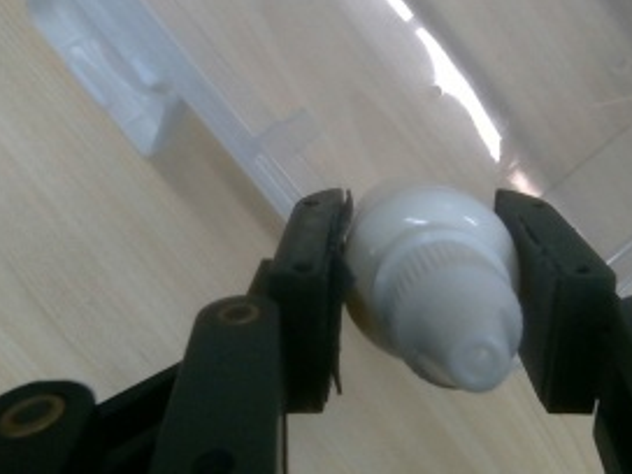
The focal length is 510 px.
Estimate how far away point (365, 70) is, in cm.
24.0
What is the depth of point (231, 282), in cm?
24.5
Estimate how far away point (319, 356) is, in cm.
7.5
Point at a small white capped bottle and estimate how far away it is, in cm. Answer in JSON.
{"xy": [437, 279], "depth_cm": 7.3}
